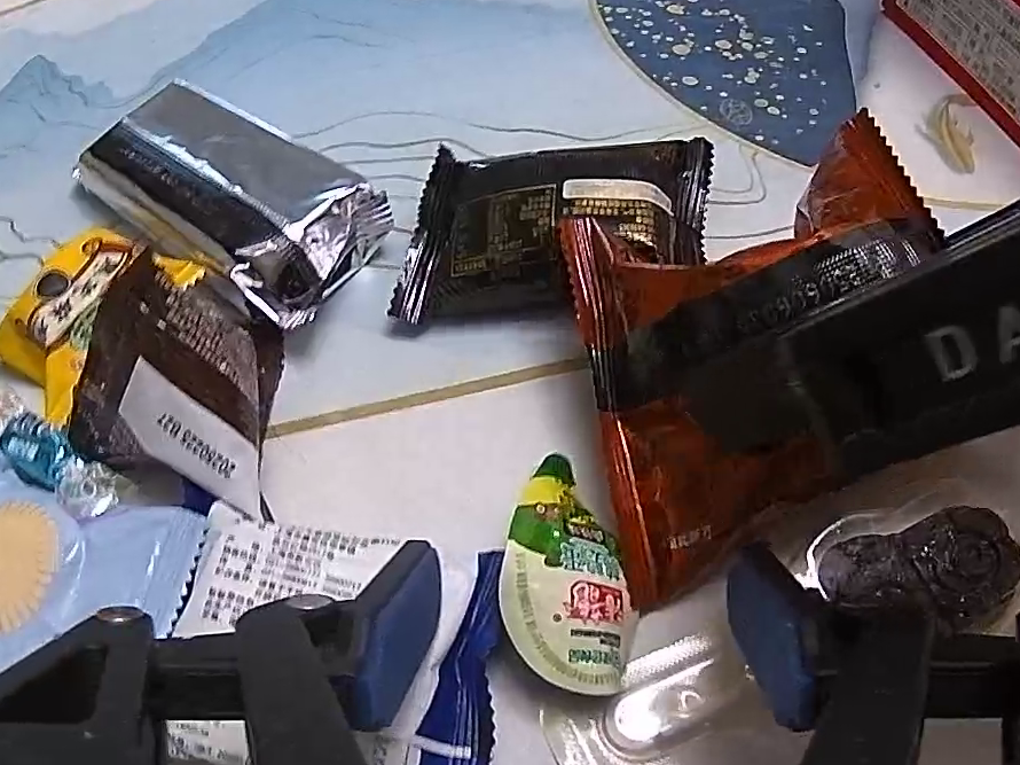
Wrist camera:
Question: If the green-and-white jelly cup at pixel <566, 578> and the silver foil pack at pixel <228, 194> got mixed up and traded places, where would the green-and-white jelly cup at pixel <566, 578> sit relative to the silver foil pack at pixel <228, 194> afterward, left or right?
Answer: Left.

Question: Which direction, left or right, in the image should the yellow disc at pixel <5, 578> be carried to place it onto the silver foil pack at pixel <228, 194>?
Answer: Right.

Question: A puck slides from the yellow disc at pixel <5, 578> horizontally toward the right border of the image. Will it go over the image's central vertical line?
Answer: Yes.

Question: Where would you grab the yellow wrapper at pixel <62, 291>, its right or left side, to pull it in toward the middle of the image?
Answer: Right.

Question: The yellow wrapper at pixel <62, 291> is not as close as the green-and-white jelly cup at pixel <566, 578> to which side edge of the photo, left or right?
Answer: Right.

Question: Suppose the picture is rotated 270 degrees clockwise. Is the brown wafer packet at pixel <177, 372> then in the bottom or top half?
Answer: Bottom.

